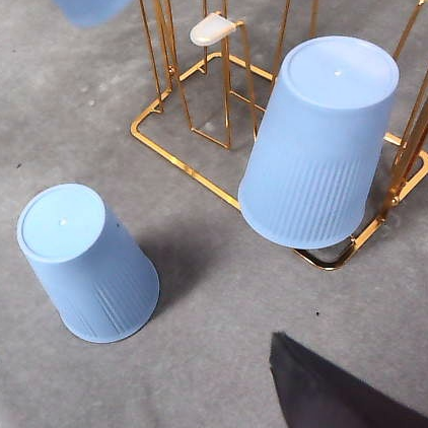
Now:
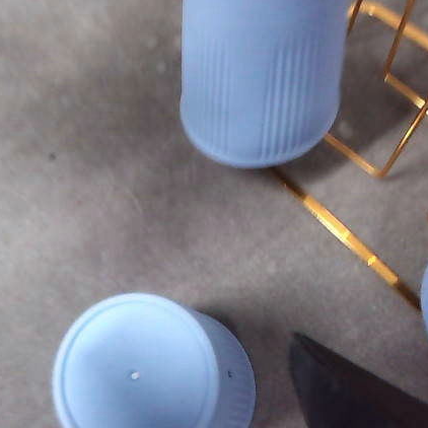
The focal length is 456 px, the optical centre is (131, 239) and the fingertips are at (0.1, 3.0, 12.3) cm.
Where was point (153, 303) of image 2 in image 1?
[74, 190]
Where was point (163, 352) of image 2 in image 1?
[78, 209]
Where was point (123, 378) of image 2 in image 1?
[56, 224]
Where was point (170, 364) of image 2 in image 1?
[82, 214]
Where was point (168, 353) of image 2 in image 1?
[80, 209]
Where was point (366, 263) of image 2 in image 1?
[225, 201]
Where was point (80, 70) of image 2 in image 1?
[36, 110]
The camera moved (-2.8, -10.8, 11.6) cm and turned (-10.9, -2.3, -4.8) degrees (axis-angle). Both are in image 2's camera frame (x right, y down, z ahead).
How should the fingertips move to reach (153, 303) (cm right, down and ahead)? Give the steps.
Match in image 1: (74, 190)
Lens distortion: small
With the camera's turn undone = (74, 190) rotated by (10.9, 2.3, 4.8) degrees = (99, 96)
Disparity in y = 96 - 303 = -207 px
Pixels from centre = 96 - 239 = -143 px
Depth = (focal length * move down - pixels from centre * move ahead) / disparity = (456 * (-10.8) - (-143) * 11.6) / (-207) = (-4924.8 - (-1658.8)) / (-207) = -3266 / (-207) = 15.8 cm
Right of the camera = (x - centre x) * depth / focal length = (153 - 131) * 15.8 / 456 = 0.8 cm
Down from the camera = (y - centre y) * depth / focal length = (303 - 239) * 15.8 / 456 = 2.2 cm
Offset = (right, down, depth) - fingertips = (0.8, 2.2, 15.8) - (0.1, 3.0, 12.3) = (0.7, -0.8, 3.5) cm
Would the fingertips close on that exact spot? no
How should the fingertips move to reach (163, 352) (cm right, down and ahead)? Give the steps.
Match in image 1: (78, 209)
Lens distortion: small
With the camera's turn undone = (78, 209) rotated by (10.9, 2.3, 4.8) degrees = (102, 116)
Disparity in y = 116 - 352 = -236 px
Pixels from centre = 116 - 239 = -123 px
Depth = (focal length * move down - pixels from centre * move ahead) / disparity = (456 * (-10.8) - (-123) * 11.6) / (-236) = (-4924.8 - (-1426.8)) / (-236) = -3498 / (-236) = 14.8 cm
Right of the camera = (x - centre x) * depth / focal length = (163 - 131) * 14.8 / 456 = 1.0 cm
Down from the camera = (y - centre y) * depth / focal length = (352 - 239) * 14.8 / 456 = 3.7 cm
Offset = (right, down, depth) - fingertips = (1.0, 3.7, 14.8) - (0.1, 3.0, 12.3) = (0.9, 0.7, 2.5) cm
Would the fingertips close on that exact spot? no
